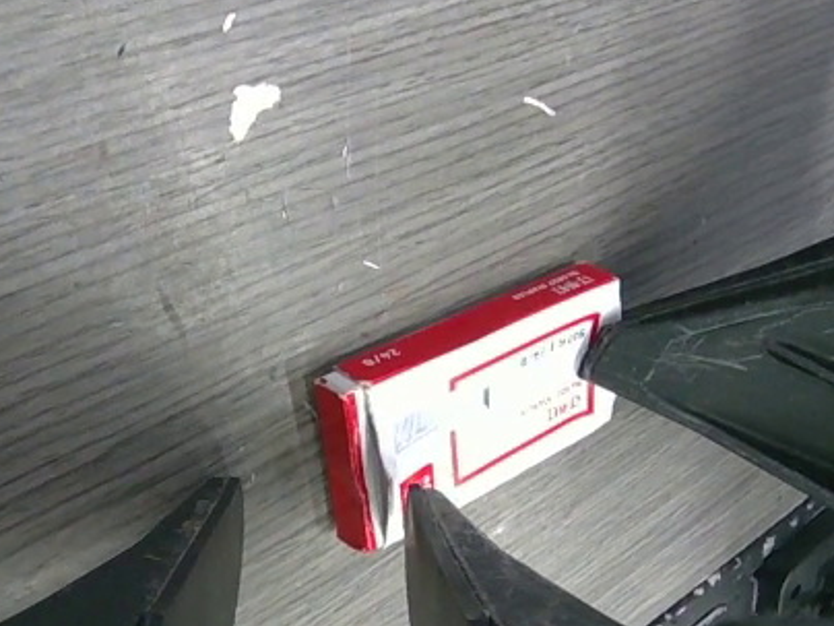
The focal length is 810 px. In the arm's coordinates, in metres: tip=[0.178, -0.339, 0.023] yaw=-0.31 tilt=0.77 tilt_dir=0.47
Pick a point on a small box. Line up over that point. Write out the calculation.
Small box: pixel (457, 405)
Spot straight below the gripper: (287, 473)
Error right in the image ≈ 0.032 m
Error up in the image ≈ 0.011 m
Image right, in the arm's axes = (cos(yaw), sin(yaw)) = (cos(-0.31), sin(-0.31)) = (0.952, -0.305)
Image up, in the arm's axes = (-sin(yaw), cos(yaw)) = (0.305, 0.952)
Move = error right × image right + error up × image up = 0.032 × (0.952, -0.305) + 0.011 × (0.305, 0.952) = (0.034, 0.001) m
New position = tip + move = (0.178, -0.339) + (0.034, 0.001) = (0.212, -0.338) m
Length of the move = √(0.034² + 0.001²) = 0.034 m
Lined up already (within 0.02 m)? 0.034 ≥ 0.02, so no
